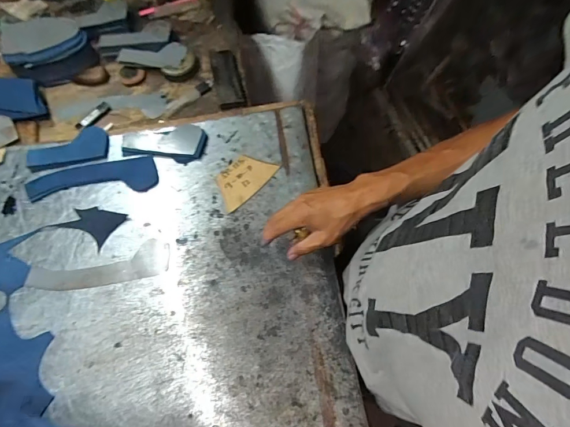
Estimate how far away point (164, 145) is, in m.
0.62
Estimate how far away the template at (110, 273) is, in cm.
55.6
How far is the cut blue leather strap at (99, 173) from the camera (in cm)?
60.7
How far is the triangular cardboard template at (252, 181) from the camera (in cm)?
60.1
